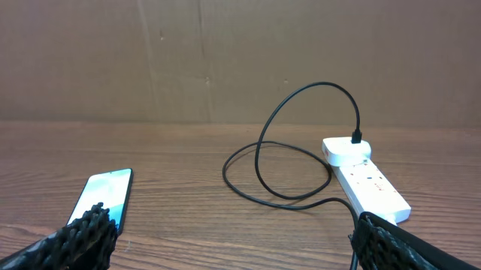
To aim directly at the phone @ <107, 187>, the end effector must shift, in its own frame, down.
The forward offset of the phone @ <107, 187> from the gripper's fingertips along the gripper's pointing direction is 26 cm.
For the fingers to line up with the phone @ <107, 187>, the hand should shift 22 cm to the left.
